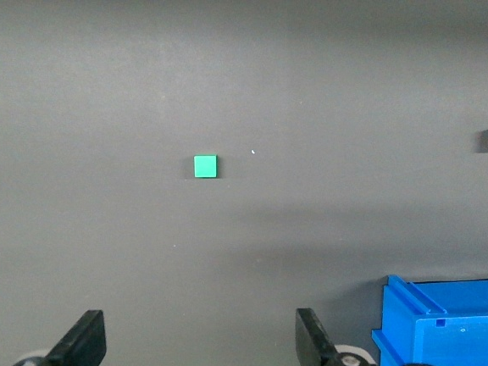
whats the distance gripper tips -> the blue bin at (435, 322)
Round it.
18 inches
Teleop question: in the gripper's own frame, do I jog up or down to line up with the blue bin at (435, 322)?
down
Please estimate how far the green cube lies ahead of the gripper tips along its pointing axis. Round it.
16 inches
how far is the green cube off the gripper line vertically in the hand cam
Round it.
up: 4 inches
